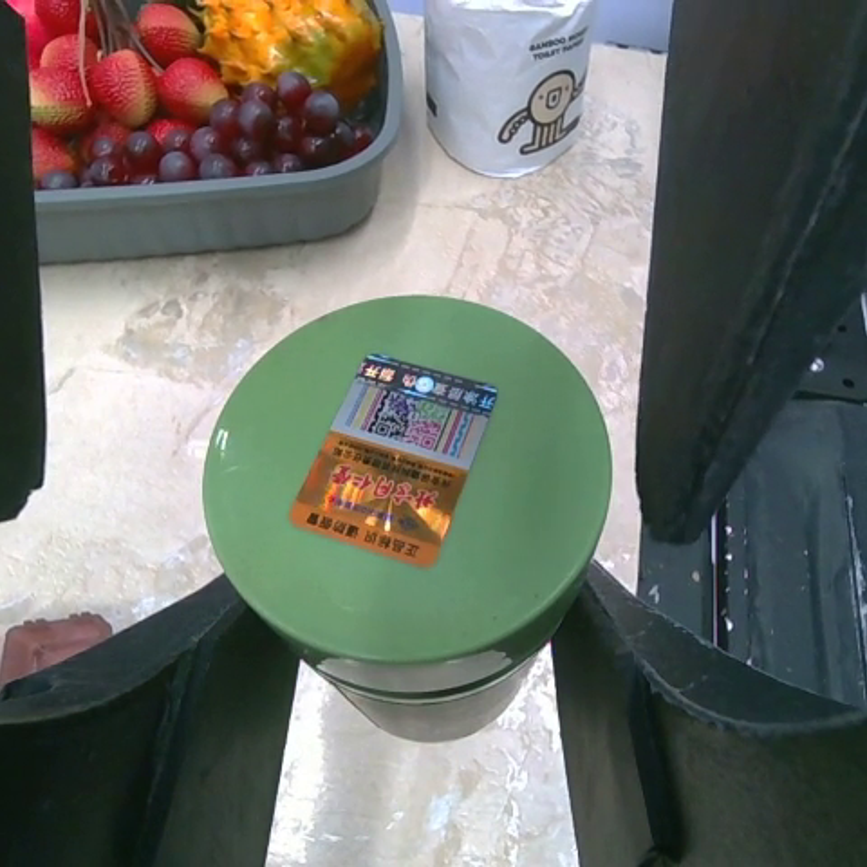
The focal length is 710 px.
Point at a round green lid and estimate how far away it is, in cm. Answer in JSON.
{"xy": [530, 513], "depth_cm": 8.3}
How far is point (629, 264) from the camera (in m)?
0.442
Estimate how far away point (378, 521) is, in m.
0.083
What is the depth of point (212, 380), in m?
0.378
